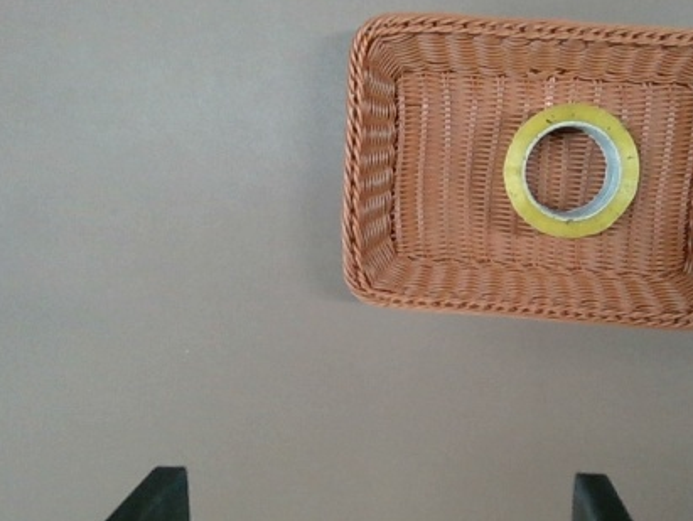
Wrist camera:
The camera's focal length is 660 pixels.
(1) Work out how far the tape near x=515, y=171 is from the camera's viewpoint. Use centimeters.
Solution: The tape near x=515, y=171 lies at roughly 53.9 cm from the camera.
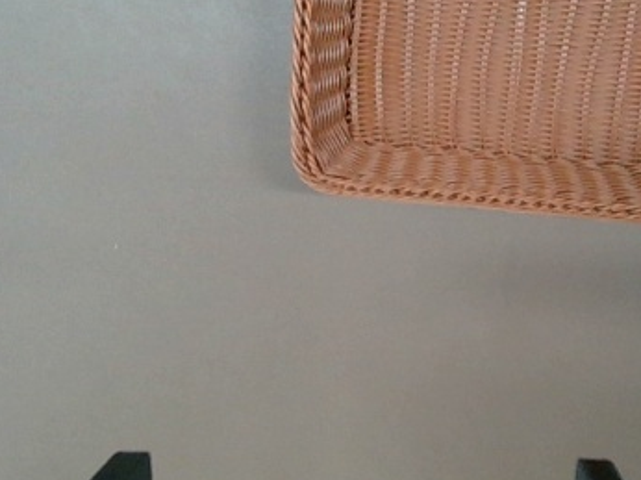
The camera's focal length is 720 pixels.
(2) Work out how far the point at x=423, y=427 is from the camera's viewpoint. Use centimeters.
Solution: The point at x=423, y=427 lies at roughly 66.2 cm from the camera.
